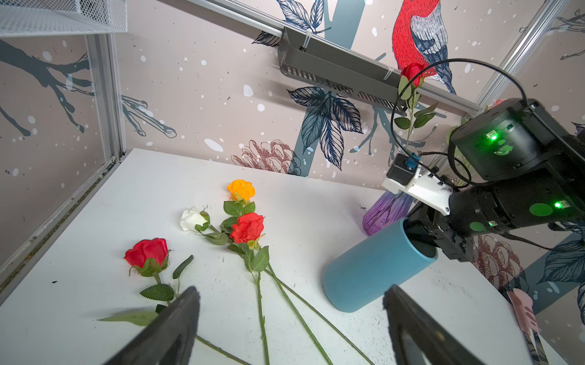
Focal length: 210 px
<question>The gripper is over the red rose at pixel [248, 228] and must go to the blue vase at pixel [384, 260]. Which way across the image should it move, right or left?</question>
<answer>Right</answer>
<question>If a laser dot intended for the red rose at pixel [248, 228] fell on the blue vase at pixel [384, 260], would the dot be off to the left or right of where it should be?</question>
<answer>Right</answer>
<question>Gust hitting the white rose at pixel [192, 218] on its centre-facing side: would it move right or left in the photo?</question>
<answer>Left</answer>
